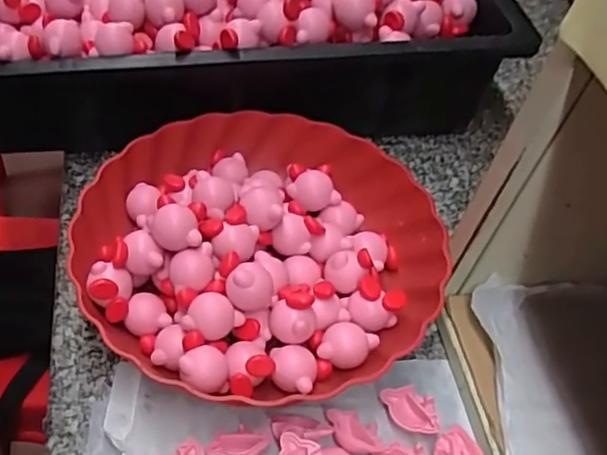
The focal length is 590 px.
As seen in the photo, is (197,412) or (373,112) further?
(373,112)

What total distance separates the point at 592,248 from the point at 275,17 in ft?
0.877

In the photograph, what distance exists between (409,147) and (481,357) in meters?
0.225

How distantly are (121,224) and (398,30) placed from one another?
263 millimetres

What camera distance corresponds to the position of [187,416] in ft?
1.137

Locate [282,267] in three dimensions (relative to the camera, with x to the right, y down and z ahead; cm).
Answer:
(-1.6, 2.8, 39.3)

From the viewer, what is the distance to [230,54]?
44.7 centimetres

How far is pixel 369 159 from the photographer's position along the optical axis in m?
0.465

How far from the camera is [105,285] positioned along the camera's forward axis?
347mm

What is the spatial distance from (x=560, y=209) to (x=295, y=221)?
0.506 feet

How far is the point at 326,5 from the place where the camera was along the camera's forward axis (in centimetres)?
50.0

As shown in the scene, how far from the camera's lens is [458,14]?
544 mm

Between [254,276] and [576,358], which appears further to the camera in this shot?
[576,358]

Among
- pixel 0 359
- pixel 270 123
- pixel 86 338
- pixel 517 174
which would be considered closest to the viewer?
pixel 517 174

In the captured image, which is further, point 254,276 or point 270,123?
point 270,123

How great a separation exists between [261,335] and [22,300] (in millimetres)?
390

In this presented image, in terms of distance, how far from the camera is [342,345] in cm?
36.9

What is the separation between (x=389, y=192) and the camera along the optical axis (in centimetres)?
46.1

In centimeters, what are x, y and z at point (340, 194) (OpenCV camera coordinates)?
(2.3, -2.2, 44.8)

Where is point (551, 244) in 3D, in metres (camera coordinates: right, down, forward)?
(0.142, 0.013, 0.383)

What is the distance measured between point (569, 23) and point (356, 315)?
19.4cm

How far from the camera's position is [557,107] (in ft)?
1.001

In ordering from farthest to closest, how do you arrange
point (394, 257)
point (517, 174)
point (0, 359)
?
point (0, 359), point (394, 257), point (517, 174)
